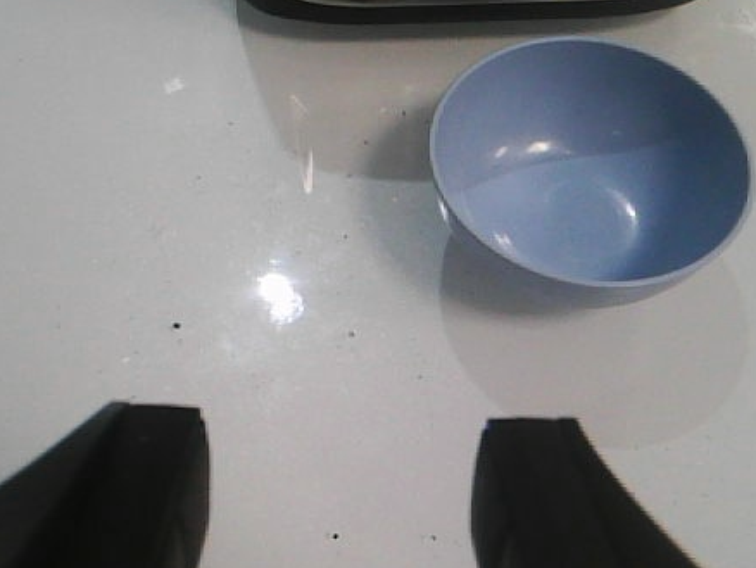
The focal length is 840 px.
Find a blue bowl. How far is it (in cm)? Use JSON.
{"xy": [585, 157], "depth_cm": 41.8}
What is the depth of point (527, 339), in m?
0.375
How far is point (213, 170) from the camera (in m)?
0.426
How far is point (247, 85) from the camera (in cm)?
45.6
